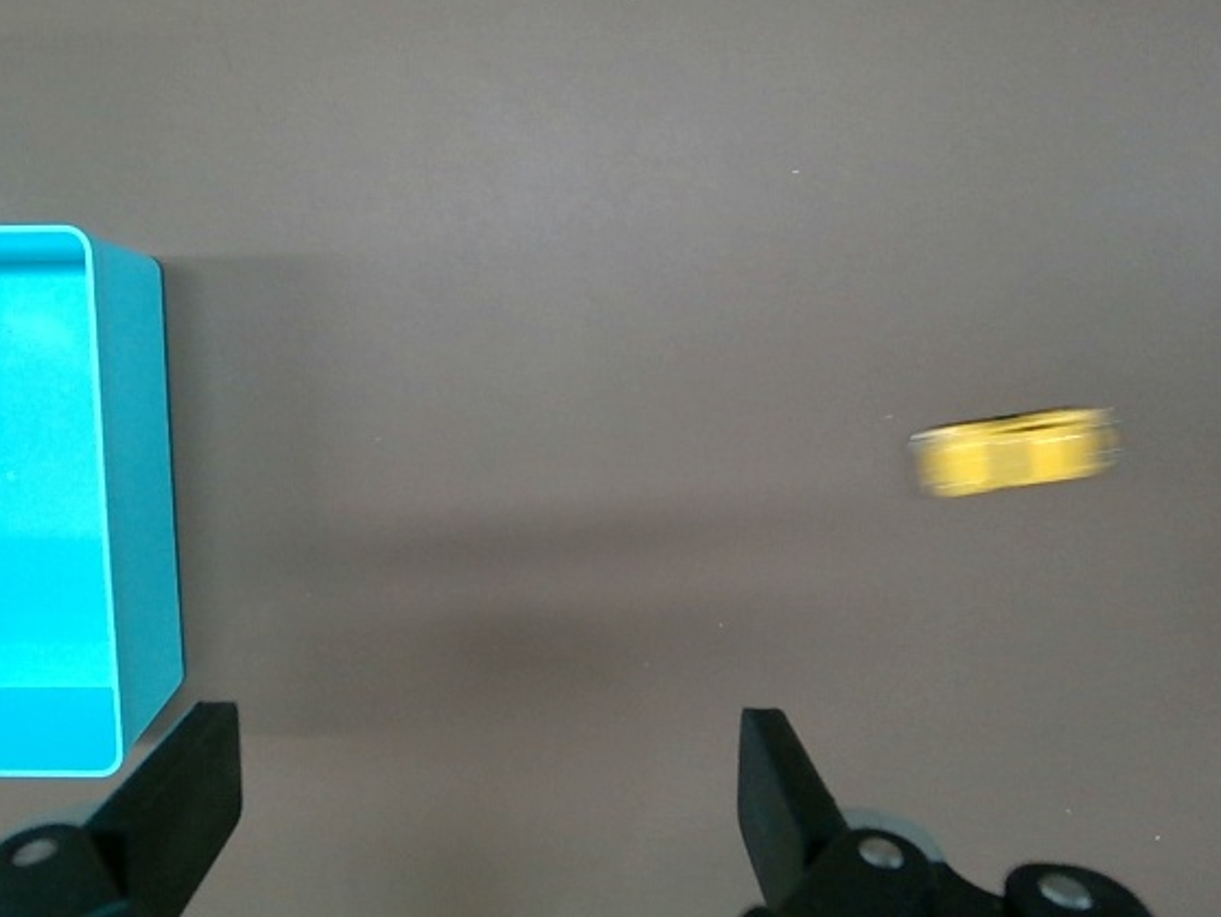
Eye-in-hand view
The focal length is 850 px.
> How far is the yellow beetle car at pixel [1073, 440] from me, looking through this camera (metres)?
0.570 metres.
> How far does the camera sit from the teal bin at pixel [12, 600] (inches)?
23.4 inches.
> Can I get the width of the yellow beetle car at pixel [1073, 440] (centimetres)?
4.7 centimetres.
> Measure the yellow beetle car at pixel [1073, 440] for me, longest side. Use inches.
5.4 inches.
